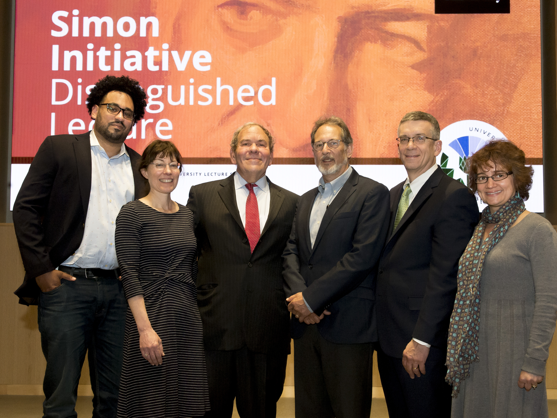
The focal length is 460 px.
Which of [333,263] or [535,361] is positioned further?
[333,263]

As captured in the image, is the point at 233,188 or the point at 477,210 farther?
the point at 233,188

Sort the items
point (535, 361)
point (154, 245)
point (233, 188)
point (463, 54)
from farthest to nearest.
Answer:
point (463, 54)
point (233, 188)
point (154, 245)
point (535, 361)

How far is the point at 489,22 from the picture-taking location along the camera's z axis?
3982 millimetres

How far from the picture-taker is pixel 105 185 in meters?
2.50

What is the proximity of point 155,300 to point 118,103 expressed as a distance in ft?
3.79

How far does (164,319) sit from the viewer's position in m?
2.13

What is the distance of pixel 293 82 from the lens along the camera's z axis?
4.03 m

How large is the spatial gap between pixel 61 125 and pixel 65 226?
203 cm

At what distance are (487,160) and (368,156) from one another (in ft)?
6.36

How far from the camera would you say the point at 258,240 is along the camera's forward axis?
2.44 meters

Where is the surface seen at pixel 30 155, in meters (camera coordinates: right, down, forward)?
(-2.19, -0.47, 4.07)

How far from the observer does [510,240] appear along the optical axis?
1980 mm

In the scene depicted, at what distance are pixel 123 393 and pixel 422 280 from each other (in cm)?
145

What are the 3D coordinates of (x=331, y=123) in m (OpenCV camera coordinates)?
(0.29, -0.47, 2.53)

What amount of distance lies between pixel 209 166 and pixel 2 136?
1969mm

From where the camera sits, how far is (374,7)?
402 centimetres

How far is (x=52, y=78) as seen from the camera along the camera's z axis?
4.06m

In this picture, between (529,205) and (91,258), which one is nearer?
(91,258)

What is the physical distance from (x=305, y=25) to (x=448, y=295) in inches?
112

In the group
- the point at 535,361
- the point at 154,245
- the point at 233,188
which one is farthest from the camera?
the point at 233,188

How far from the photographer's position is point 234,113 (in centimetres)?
403

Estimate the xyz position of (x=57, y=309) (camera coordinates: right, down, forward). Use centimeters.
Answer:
(-111, 50, 231)
